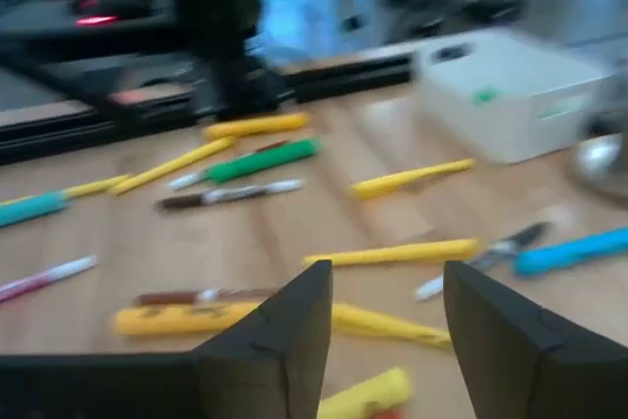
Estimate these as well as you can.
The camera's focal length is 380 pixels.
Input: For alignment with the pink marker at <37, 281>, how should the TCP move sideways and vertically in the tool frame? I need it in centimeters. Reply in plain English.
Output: 25.6 centimetres to the left and 9.5 centimetres down in the gripper's frame.
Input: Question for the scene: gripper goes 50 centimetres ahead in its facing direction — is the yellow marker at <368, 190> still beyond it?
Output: no
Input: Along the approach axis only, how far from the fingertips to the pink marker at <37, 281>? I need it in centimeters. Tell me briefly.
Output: Approximately 15.5 centimetres.
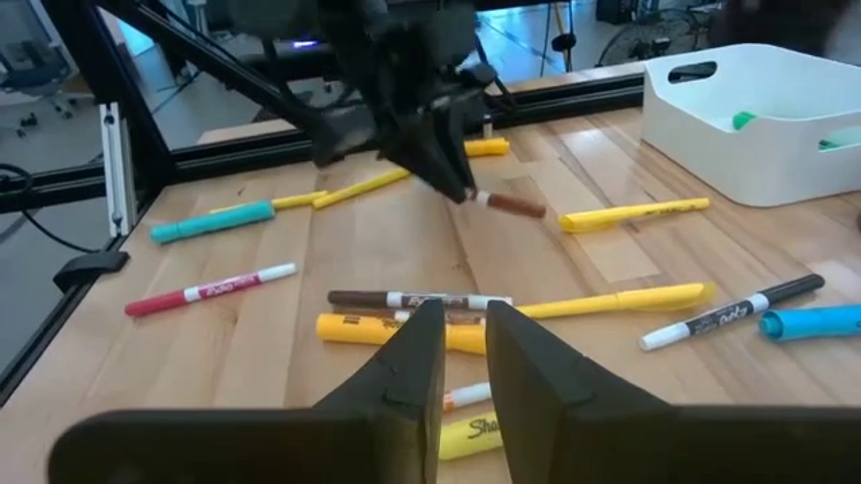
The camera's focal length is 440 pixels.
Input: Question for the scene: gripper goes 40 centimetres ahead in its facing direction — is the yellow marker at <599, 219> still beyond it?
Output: no
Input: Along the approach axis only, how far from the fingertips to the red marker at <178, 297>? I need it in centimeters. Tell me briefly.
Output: Approximately 21.5 centimetres.
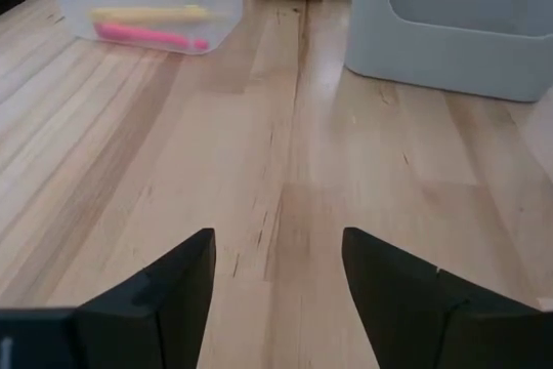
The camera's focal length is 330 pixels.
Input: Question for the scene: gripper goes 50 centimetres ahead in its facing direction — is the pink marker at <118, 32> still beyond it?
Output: no
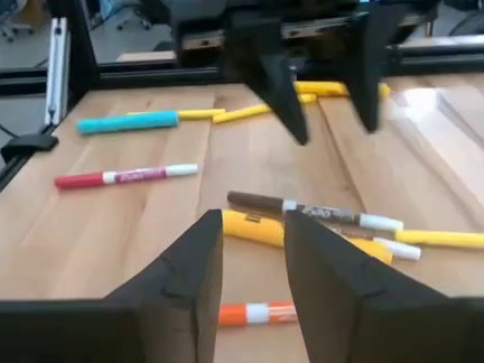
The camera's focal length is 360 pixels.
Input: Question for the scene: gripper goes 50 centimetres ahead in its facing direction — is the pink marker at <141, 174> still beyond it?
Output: no
